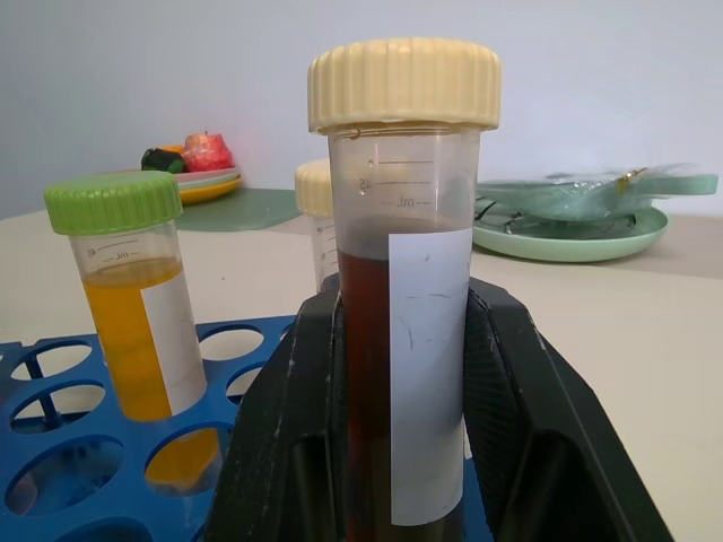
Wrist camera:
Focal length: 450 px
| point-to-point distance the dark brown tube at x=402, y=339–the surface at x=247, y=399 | 2.7cm |
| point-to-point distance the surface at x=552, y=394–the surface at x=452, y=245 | 2.7cm |
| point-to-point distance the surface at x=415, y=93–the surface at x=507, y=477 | 5.6cm |
